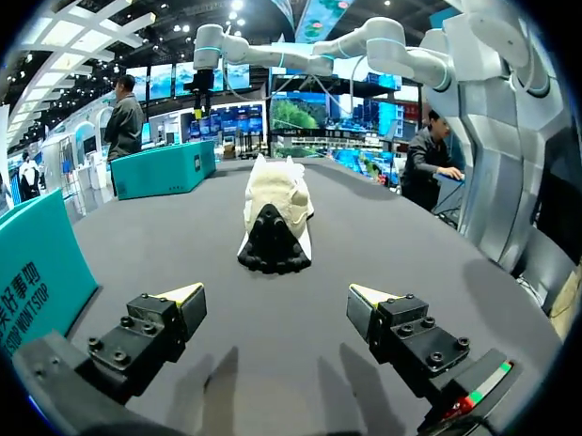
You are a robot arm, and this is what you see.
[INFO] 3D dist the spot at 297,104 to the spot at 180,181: 88in
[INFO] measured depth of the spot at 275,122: 93in
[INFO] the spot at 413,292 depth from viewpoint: 7in
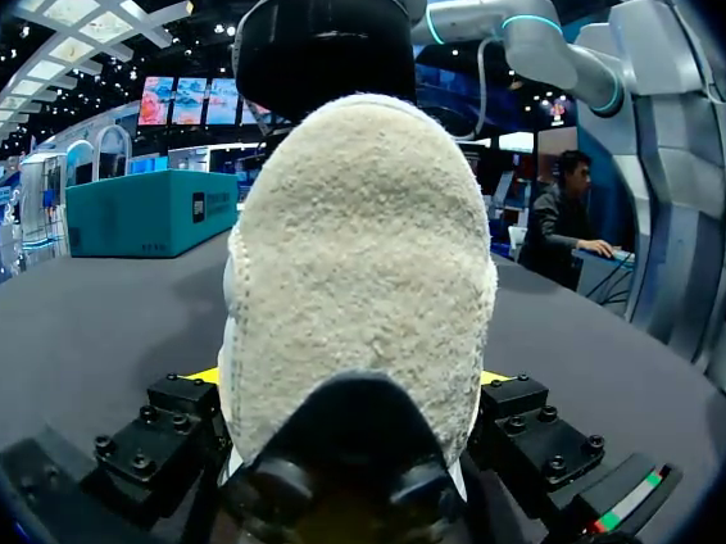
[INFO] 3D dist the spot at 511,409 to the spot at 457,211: 2in
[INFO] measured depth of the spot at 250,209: 2in
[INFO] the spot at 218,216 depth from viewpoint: 21in
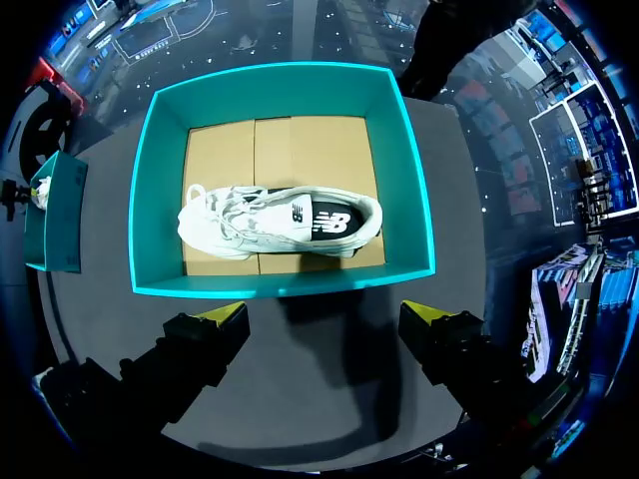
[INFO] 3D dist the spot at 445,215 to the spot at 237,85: 18in
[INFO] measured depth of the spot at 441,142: 16in
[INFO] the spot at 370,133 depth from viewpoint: 14in
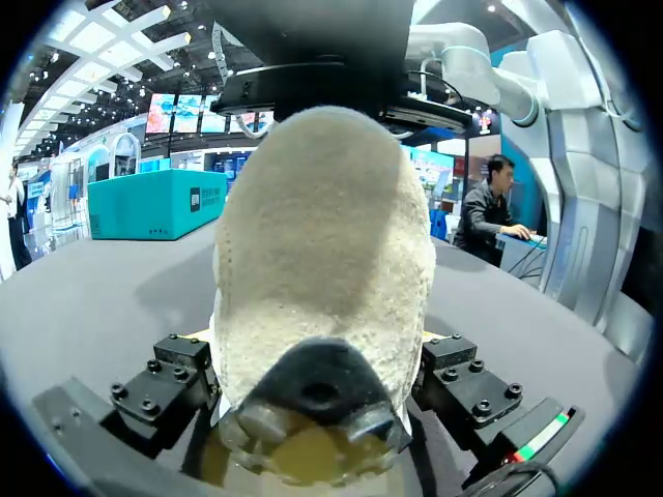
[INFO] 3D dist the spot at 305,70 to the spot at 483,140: 200in
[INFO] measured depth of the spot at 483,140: 128in
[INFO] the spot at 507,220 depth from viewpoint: 47in
